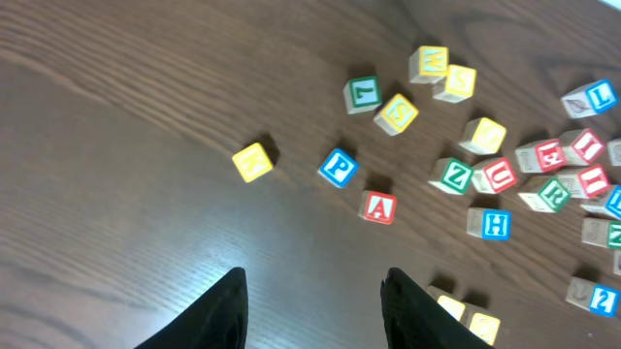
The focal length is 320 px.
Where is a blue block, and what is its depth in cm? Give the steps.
Pixel: (340, 168)
Edges: (327, 159), (351, 178)
Apparent size = √((351 − 327)² + (178 − 159)²) = 31 px
Actual size ≈ 3.1 cm
Depth = focal length × actual size / apparent size = 320 × 3.1 / 31 = 32.0 cm
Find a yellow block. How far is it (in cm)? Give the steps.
Pixel: (490, 132)
Edges: (476, 129), (502, 142)
Apparent size = √((502 − 476)² + (142 − 129)²) = 29 px
Actual size ≈ 3.0 cm
Depth = focal length × actual size / apparent size = 320 × 3.0 / 29 = 33.1 cm
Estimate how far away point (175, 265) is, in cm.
33.9
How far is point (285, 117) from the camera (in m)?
0.347
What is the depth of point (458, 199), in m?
0.359
